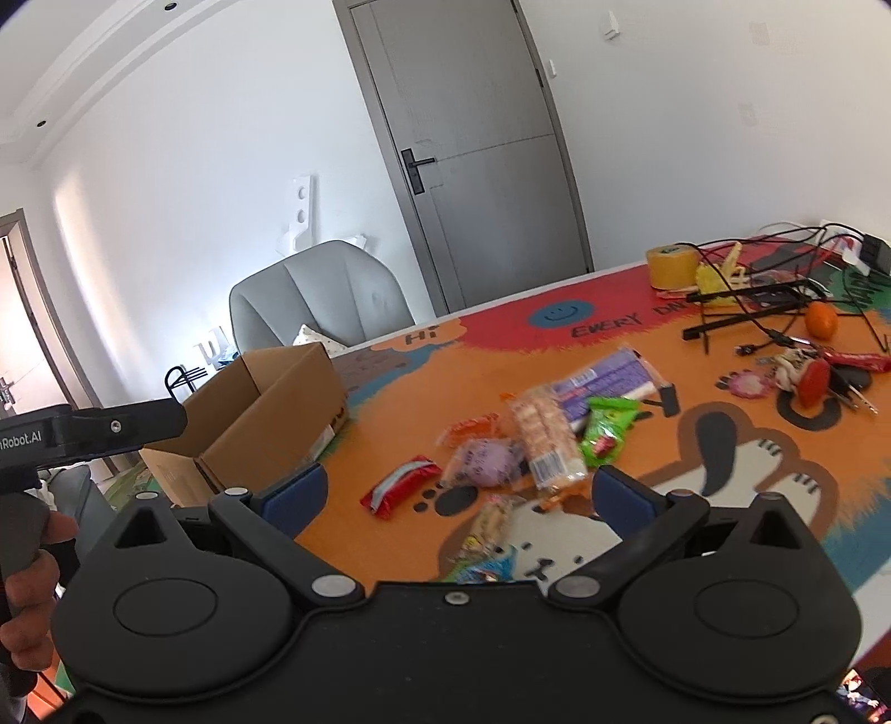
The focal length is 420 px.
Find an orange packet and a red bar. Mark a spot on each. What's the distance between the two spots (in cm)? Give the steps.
Orange packet: pixel (471, 428), depth ≈ 36.4 cm
Red bar: pixel (397, 486), depth ≈ 33.2 cm
Gap across the image ≈ 7.7 cm
Depth gap = 36.4 - 33.2 = 3.2 cm
Distance = √(gap across the image² + depth gap²) = √(7.7² + 3.2²) = 8.3 cm
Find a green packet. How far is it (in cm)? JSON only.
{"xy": [607, 430], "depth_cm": 30.2}
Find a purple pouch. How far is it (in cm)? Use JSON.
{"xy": [483, 460], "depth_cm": 32.0}
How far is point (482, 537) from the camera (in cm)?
26.0
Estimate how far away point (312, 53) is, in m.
1.539
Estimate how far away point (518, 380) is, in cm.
45.7
